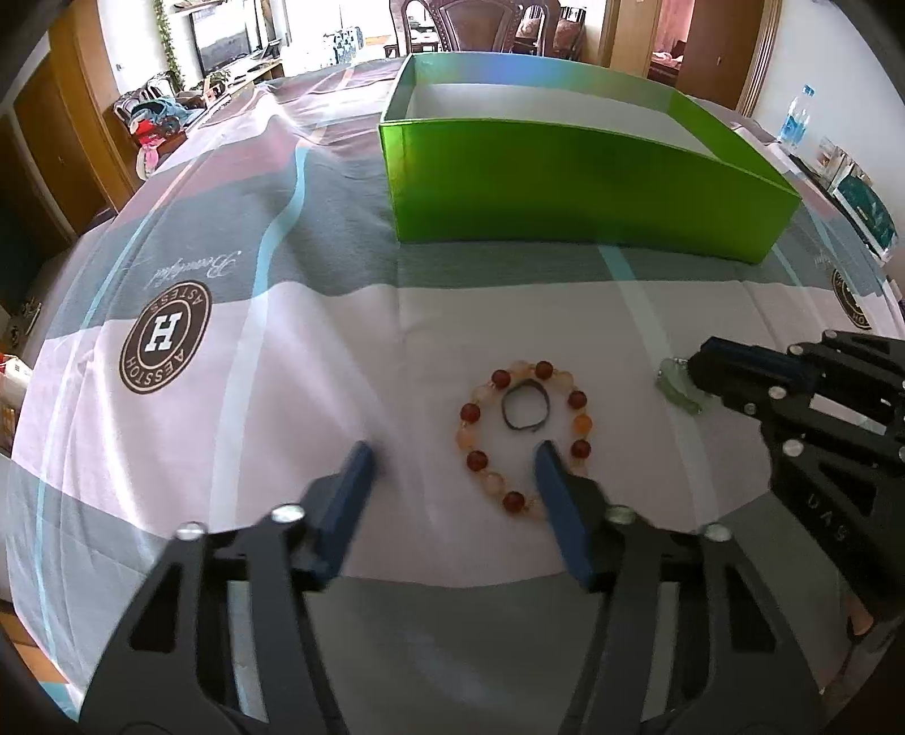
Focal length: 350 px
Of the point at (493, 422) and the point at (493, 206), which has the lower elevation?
The point at (493, 422)
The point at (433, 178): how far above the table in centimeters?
Approximately 4.2 centimeters
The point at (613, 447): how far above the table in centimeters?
Approximately 0.0 centimeters
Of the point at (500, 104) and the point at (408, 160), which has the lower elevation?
The point at (500, 104)
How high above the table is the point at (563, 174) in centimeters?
Approximately 4.6 centimeters
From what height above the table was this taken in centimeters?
Approximately 12.8 centimeters
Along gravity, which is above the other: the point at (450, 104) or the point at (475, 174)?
The point at (475, 174)
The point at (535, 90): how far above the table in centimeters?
Approximately 3.7 centimeters
